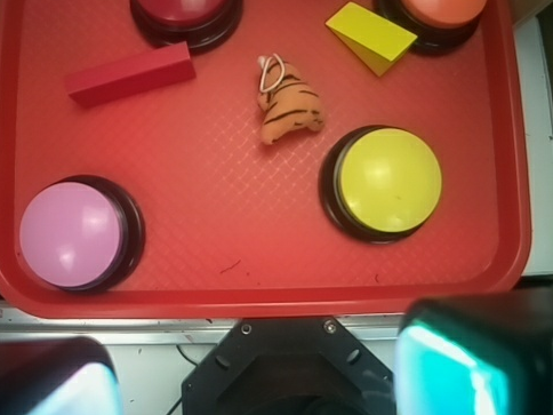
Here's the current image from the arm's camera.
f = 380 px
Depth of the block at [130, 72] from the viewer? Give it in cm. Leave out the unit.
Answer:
26.7
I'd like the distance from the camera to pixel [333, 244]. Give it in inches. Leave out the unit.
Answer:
11.4
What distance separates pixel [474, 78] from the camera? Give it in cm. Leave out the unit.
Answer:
30.9
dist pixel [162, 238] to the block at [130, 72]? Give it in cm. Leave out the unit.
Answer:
12.2
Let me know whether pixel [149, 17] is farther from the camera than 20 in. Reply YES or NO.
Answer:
NO
